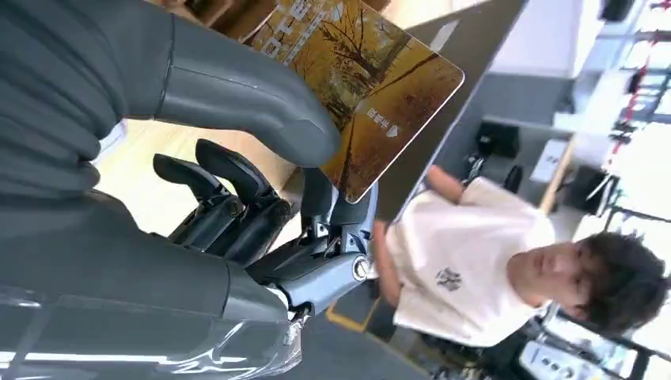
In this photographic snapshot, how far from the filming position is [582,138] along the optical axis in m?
2.70

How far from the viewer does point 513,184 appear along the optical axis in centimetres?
289.4

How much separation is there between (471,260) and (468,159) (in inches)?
92.78

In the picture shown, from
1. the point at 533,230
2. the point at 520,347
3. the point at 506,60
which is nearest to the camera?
the point at 506,60

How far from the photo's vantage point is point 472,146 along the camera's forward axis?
3172 mm

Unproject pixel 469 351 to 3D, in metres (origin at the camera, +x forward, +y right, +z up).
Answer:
(1.945, 0.764, -0.907)

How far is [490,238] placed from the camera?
1.01 metres

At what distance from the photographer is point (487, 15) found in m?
0.45

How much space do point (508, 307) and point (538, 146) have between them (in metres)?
2.48

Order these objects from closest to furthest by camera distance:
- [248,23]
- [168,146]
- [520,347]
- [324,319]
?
[248,23]
[168,146]
[520,347]
[324,319]

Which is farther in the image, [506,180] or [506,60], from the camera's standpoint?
[506,180]

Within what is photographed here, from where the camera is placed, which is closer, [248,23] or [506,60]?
[248,23]

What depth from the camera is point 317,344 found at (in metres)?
2.25

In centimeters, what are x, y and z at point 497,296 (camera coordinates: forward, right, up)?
(96.5, 45.7, -29.5)

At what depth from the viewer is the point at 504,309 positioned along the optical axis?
3.130 feet

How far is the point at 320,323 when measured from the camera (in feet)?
7.20

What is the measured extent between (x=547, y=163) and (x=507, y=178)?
32.4 cm

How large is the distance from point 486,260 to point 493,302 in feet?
0.39

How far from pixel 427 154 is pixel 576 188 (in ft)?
10.48

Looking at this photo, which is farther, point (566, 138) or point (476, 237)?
point (566, 138)

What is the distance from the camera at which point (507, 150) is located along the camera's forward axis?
10.184 ft

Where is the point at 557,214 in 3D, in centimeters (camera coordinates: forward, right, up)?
(294.6, 192.1, -19.4)

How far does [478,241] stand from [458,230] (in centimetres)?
6.5
